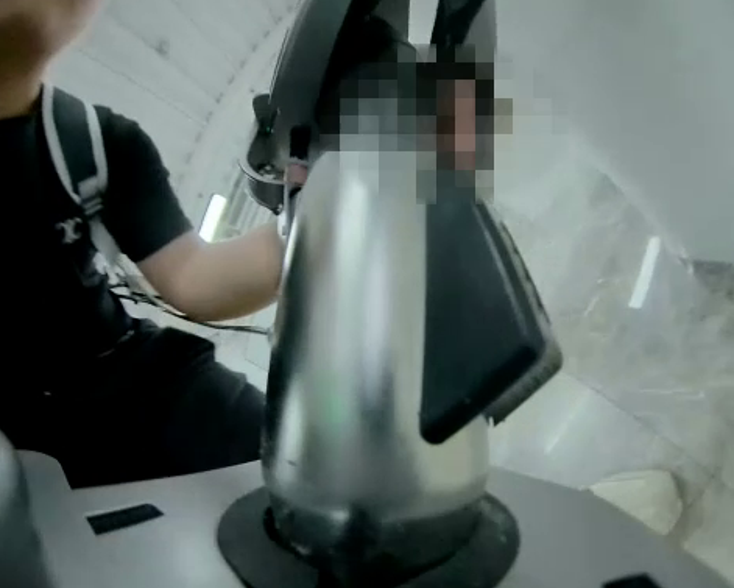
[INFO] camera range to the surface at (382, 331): 8 cm
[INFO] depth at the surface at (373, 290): 8 cm
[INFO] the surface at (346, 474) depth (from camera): 6 cm
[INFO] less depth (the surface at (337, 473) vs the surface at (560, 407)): the surface at (337, 473)
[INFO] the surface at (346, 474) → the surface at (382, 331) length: 5 cm
